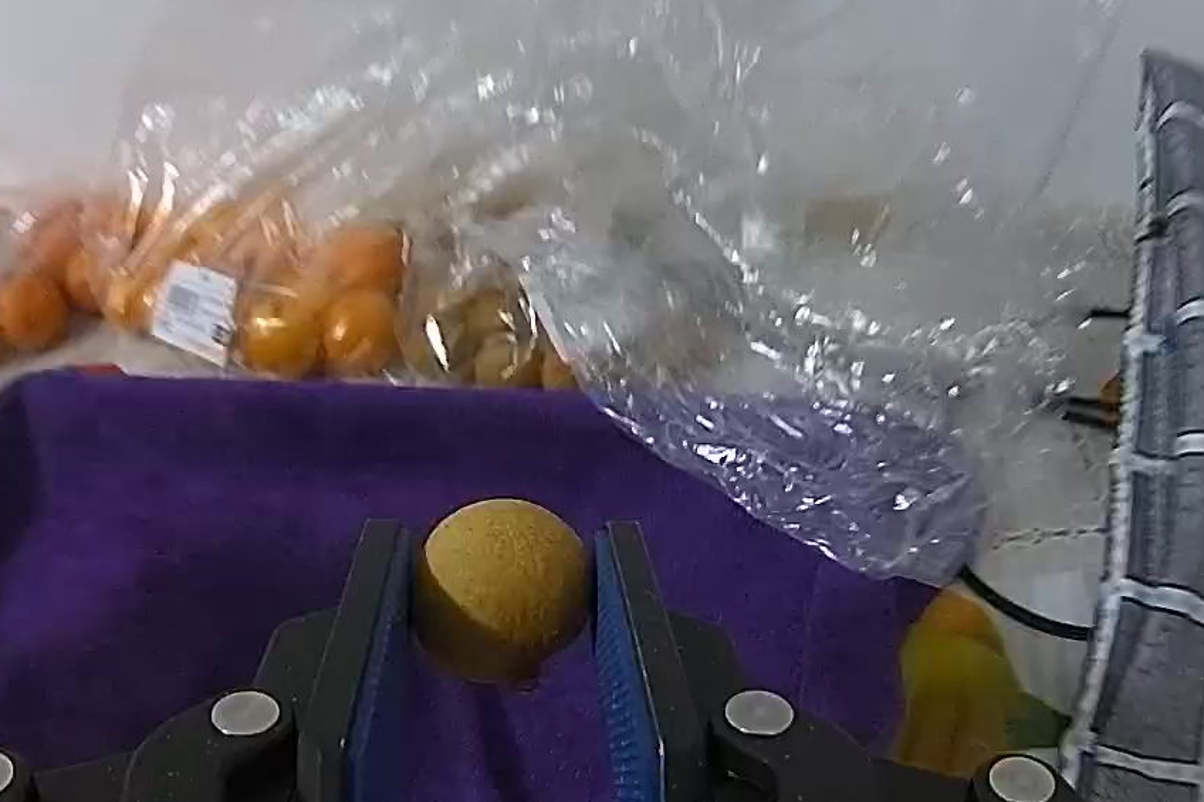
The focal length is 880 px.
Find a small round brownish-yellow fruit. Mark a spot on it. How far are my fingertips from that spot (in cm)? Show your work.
Where the fingertips would meet: pixel (508, 566), depth ≈ 12.9 cm
Small round brownish-yellow fruit: pixel (500, 588), depth ≈ 11.0 cm
Ahead = object depth - fingertip depth = 11.0 - 12.9 = -1.9 cm
Right of the fingertips ≈ -0.1 cm
Down from the fingertips ≈ -0.3 cm
Total distance = √(ahead² + right² + down²) = √((-1.9)² + (-0.1)² + (-0.3)²) = 1.9 cm
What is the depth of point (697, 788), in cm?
7.0
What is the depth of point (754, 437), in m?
0.23
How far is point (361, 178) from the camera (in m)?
0.37
